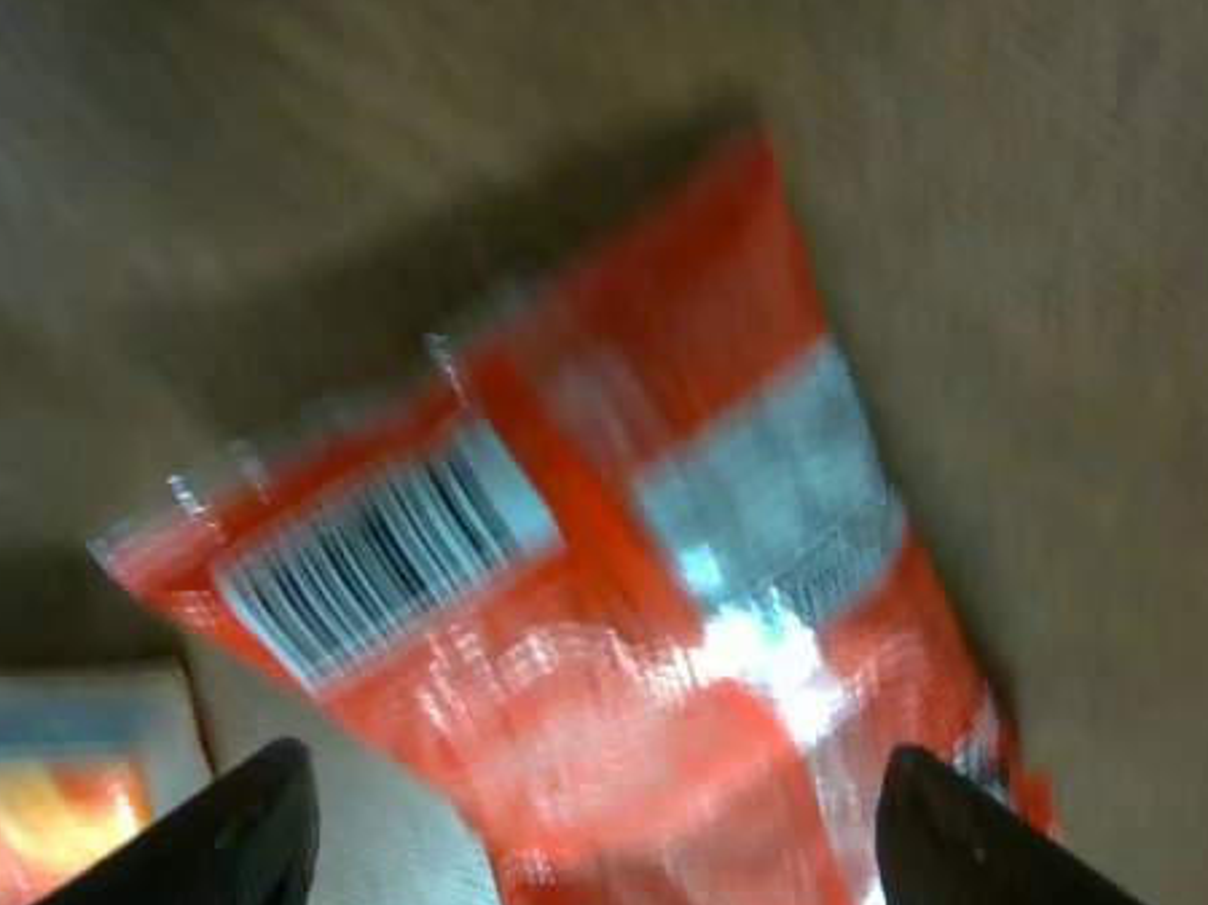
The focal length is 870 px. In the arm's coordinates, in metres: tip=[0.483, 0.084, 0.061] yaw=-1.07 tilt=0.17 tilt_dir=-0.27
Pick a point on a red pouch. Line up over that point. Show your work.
Red pouch: pixel (581, 576)
Spot straight below the gripper: (564, 635)
Error right in the picture ≈ 0.003 m
Error up in the picture ≈ 0.010 m
Picture right, in the arm's axes = (cos(yaw), sin(yaw)) = (cos(-1.07), sin(-1.07)) = (0.480, -0.877)
Picture up, in the arm's axes = (-sin(yaw), cos(yaw)) = (0.877, 0.480)
Move = error right × picture right + error up × picture up = 0.003 × (0.480, -0.877) + 0.010 × (0.877, 0.480) = (0.010, 0.002) m
Goal = tip + move = (0.483, 0.084) + (0.010, 0.002) = (0.493, 0.086) m
Length of the move = √(0.010² + 0.002²) = 0.010 m
Lined up before the move (within 0.02 m)? 0.010 < 0.02, so yes
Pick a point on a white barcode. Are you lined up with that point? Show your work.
White barcode: pixel (406, 543)
Spot straight below the gripper: (564, 635)
Error right in the picture ≈ -0.021 m
Error up in the picture ≈ 0.015 m
Picture right, in the arm's axes = (cos(yaw), sin(yaw)) = (cos(-1.07), sin(-1.07)) = (0.480, -0.877)
Picture up, in the arm's axes = (-sin(yaw), cos(yaw)) = (0.877, 0.480)
Move = error right × picture right + error up × picture up = -0.021 × (0.480, -0.877) + 0.015 × (0.877, 0.480) = (0.003, 0.026) m
Goal = tip + move = (0.483, 0.084) + (0.003, 0.026) = (0.486, 0.110) m
Length of the move = √(0.003² + 0.026²) = 0.026 m
Lined up (within 0.02 m)? 0.026 ≥ 0.02, so no
